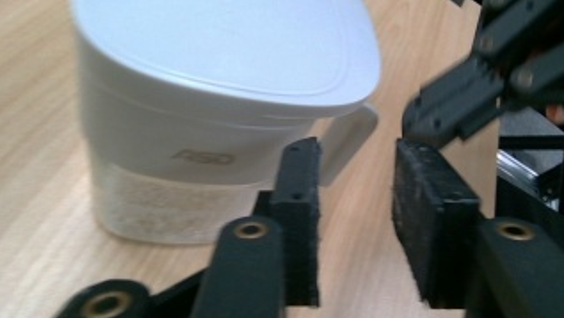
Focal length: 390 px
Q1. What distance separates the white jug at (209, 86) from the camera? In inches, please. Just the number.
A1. 4.1

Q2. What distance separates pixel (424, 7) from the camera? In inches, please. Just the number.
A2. 15.4

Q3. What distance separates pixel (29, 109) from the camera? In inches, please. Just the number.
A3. 7.8

